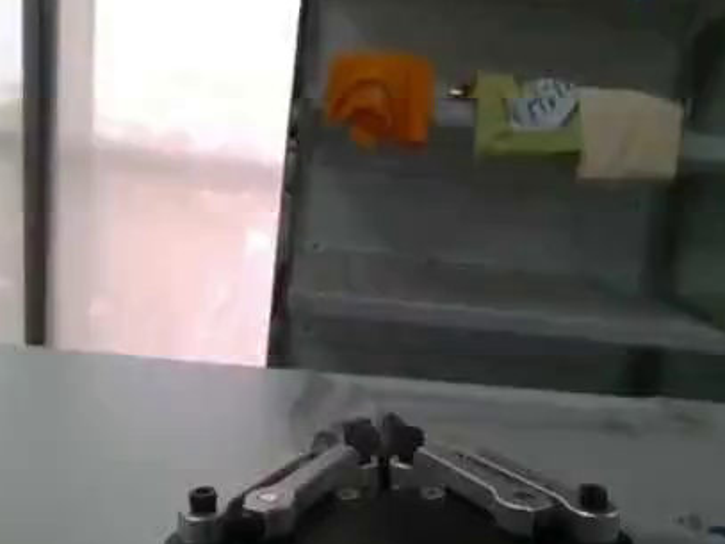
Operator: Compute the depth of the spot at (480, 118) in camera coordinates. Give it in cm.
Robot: The camera is 103.6 cm from the spot at (480, 118).
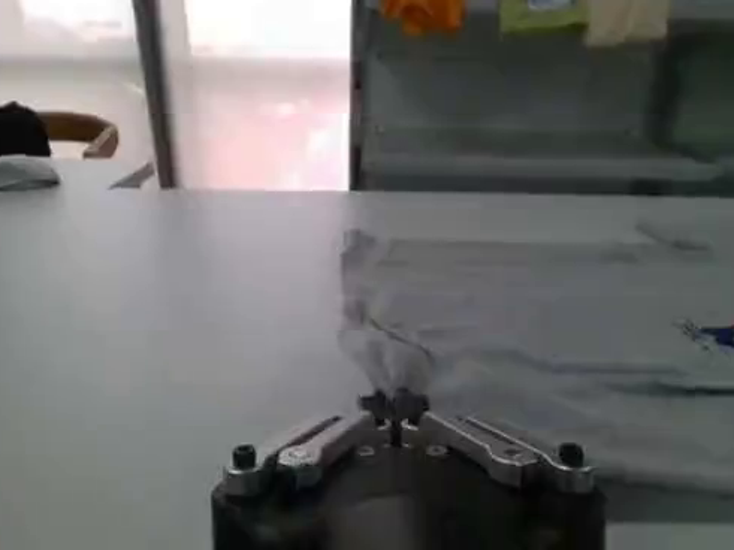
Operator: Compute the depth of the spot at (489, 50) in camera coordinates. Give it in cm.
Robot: The camera is 145.6 cm from the spot at (489, 50).
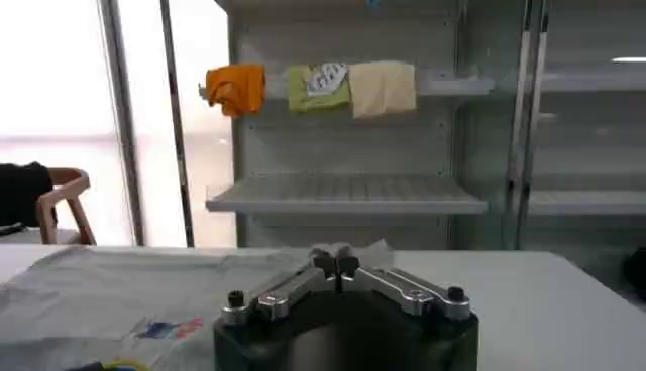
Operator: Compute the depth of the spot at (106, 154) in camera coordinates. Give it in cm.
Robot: The camera is 180.1 cm from the spot at (106, 154).
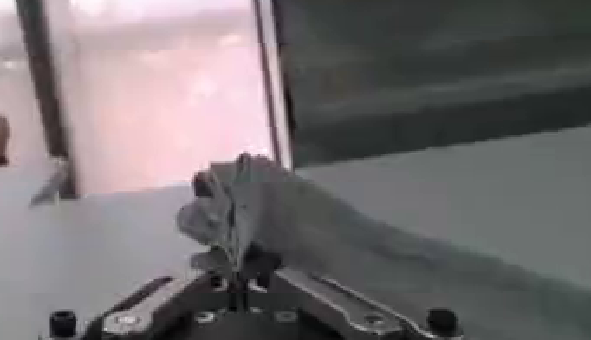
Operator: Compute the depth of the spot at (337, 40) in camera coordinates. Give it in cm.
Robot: The camera is 152.5 cm from the spot at (337, 40).
